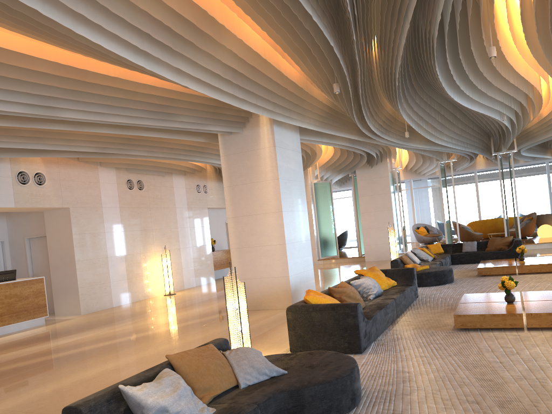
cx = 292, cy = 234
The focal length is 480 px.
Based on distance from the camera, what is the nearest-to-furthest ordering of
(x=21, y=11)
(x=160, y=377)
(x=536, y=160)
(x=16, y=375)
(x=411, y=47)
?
1. (x=160, y=377)
2. (x=21, y=11)
3. (x=16, y=375)
4. (x=411, y=47)
5. (x=536, y=160)

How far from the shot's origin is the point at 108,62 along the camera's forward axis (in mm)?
6007

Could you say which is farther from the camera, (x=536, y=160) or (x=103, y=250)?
(x=536, y=160)

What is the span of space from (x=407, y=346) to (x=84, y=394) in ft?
11.8

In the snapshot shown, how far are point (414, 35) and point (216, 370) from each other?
256 inches

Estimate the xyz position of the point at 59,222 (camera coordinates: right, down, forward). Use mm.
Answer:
(-5678, -284, 11622)

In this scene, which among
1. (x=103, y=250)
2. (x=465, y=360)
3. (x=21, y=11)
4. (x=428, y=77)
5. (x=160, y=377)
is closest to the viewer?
(x=160, y=377)

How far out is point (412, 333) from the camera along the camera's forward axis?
614 cm

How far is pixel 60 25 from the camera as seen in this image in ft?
14.8

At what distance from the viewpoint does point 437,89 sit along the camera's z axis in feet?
29.4

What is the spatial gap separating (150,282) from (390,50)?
984 cm

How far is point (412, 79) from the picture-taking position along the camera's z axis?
8239 mm

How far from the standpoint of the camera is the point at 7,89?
630 cm

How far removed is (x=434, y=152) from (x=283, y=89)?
983 cm

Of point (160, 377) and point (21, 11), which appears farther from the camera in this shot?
point (21, 11)

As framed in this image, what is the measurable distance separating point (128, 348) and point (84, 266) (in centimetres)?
535

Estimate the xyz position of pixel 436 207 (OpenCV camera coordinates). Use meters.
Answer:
(7.43, -1.38, 24.60)

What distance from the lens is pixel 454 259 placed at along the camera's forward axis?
45.0ft

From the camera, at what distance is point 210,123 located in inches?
344

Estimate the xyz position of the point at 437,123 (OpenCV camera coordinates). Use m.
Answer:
(3.71, -2.84, 12.20)

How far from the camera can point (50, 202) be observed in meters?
11.0

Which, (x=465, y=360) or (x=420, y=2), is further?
(x=420, y=2)

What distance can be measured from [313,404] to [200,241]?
1306cm
